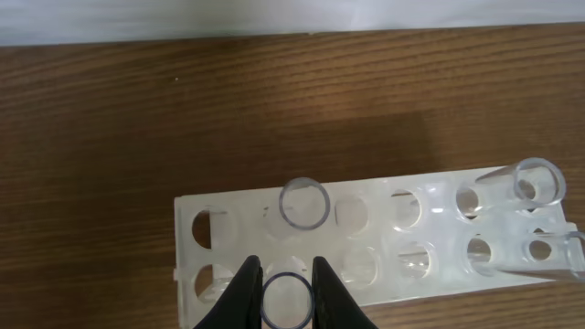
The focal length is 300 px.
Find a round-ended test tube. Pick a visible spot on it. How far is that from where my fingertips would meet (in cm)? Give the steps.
Where the fingertips would meet: at (287, 274), depth ≈ 9.6 cm
Round-ended test tube: at (525, 186), depth ≈ 14.1 cm
Ahead = object depth - fingertip depth = 14.1 - 9.6 = 4.5 cm
Right of the fingertips ≈ 11.4 cm
Down from the fingertips ≈ -2.5 cm
Distance = √(ahead² + right² + down²) = √(4.5² + 11.4² + (-2.5)²) = 12.5 cm
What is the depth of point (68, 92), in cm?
23.0
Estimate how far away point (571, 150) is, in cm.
25.1
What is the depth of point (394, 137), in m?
0.241
